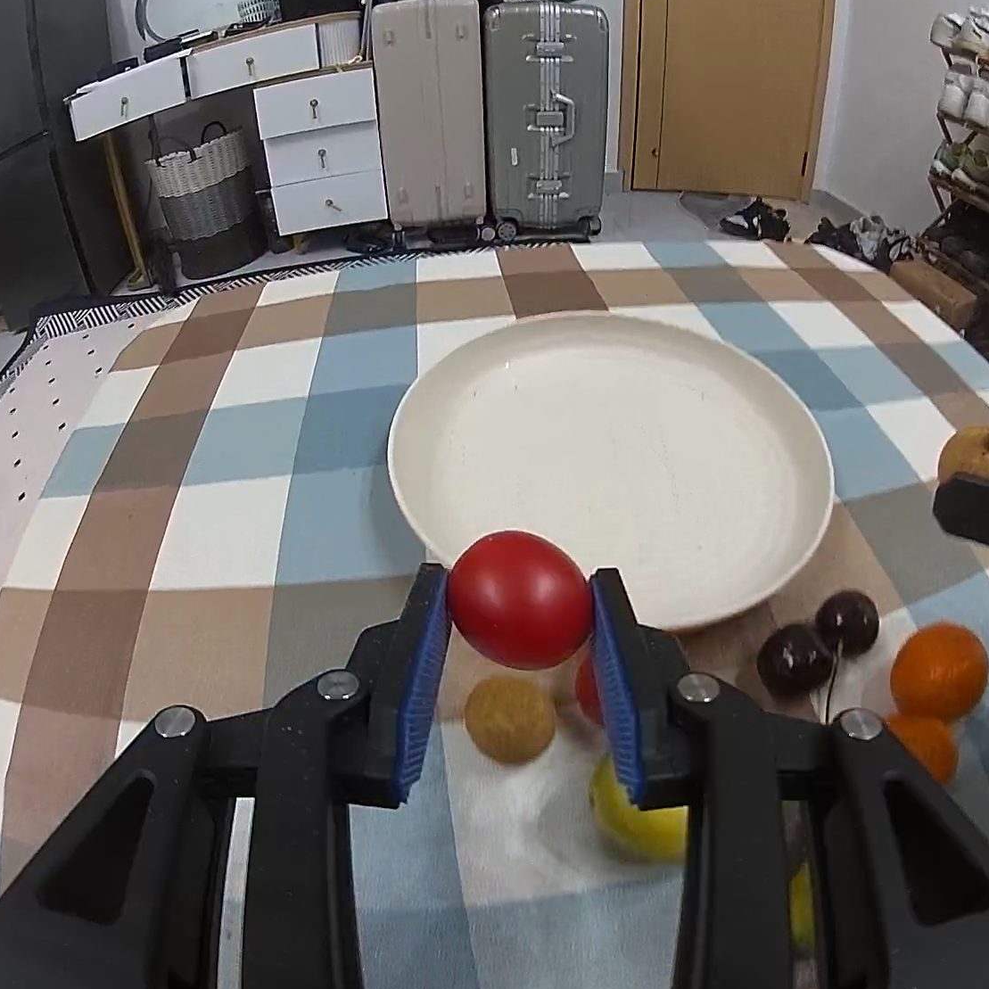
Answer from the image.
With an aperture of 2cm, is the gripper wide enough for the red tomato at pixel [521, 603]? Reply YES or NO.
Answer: NO.
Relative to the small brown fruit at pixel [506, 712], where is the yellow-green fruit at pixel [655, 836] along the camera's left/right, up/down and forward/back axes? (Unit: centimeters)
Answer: right by 4.5 / down by 2.5 / back by 4.5
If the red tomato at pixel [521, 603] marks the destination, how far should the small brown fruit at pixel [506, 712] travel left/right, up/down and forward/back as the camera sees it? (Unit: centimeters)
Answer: right by 0.5 / up by 5.9 / back by 6.0
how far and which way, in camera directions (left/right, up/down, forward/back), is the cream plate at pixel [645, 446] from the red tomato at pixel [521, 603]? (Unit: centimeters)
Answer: right by 7.4 / up by 3.2 / forward by 20.3
